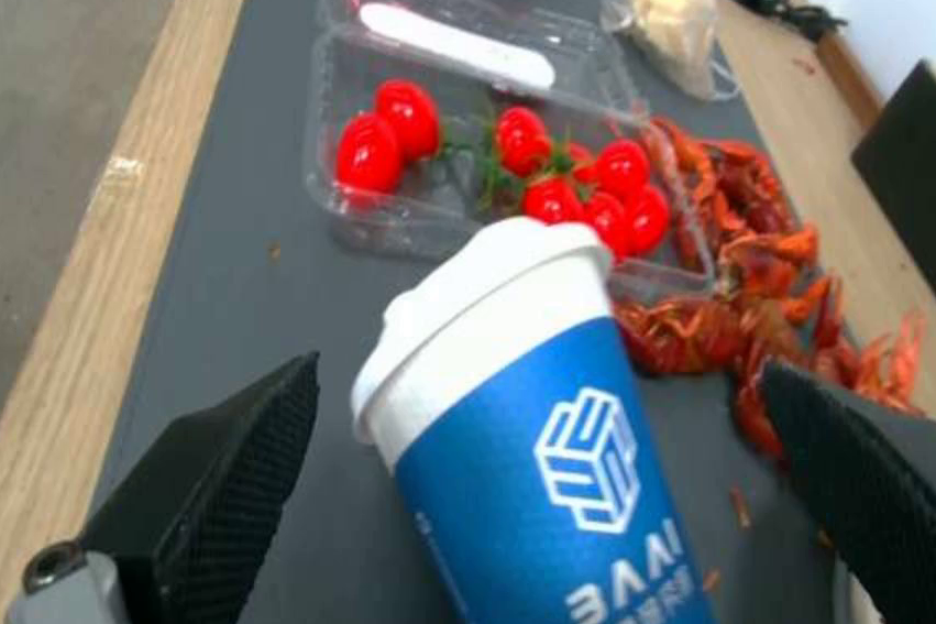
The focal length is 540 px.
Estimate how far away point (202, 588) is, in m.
0.081
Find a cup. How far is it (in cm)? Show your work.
Pixel: (497, 404)
Opposite edges: (417, 527), (655, 454)
Size in the image = sqrt((655 - 417)^2 + (527 - 454)^2) = 249 px
Physical size: about 6.8 cm
Depth = focal length * physical size / size in the image = 540 * 6.8 / 249 = 14.7 cm
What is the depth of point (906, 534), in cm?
8.3
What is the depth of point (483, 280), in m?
0.144
